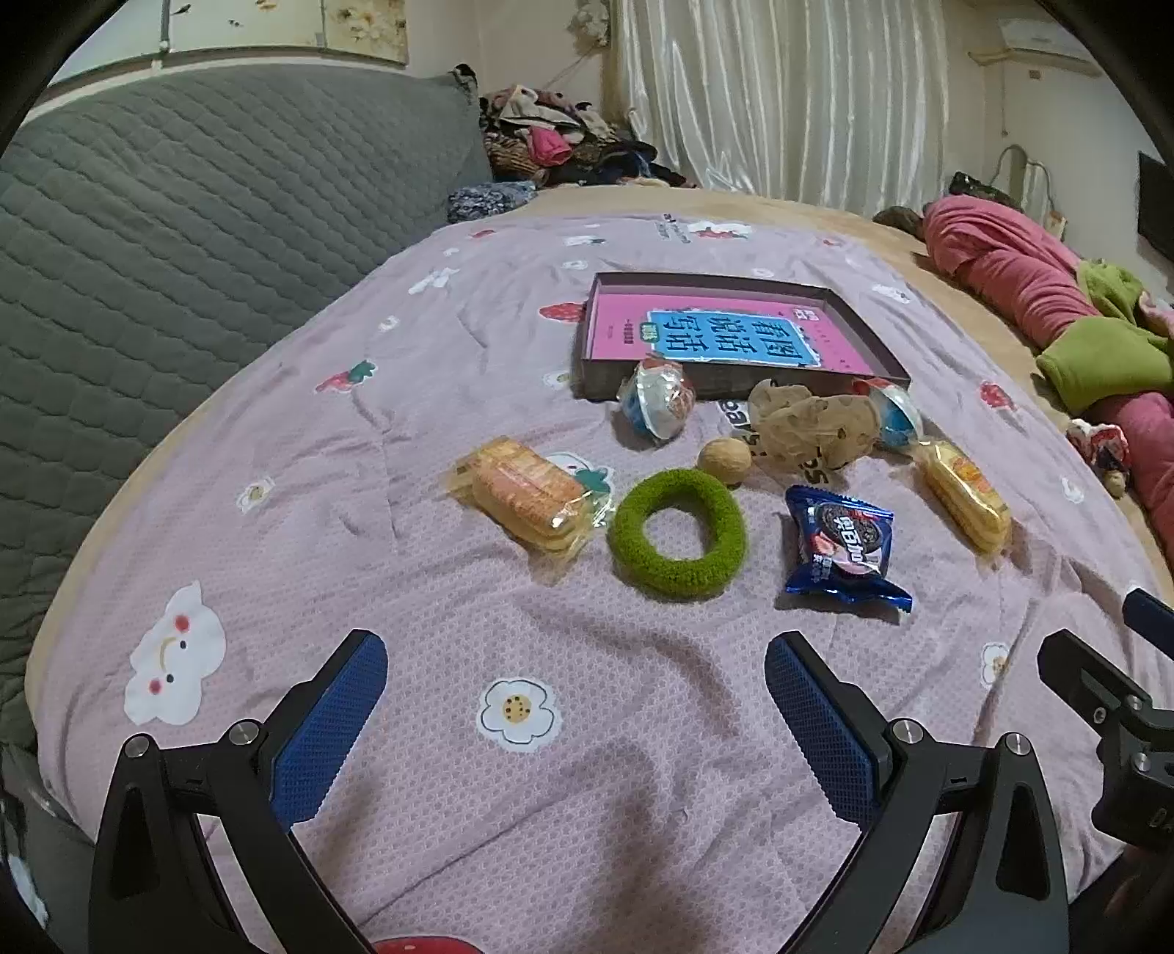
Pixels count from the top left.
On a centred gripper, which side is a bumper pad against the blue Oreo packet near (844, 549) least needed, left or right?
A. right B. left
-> B
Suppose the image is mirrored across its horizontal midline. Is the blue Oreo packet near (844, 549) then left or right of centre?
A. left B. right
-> B
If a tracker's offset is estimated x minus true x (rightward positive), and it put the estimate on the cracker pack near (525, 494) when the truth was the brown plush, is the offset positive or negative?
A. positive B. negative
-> B
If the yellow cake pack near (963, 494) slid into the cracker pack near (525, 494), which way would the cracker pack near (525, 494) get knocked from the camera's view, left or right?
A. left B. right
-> A
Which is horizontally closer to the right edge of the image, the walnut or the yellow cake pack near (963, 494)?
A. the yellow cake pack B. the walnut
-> A
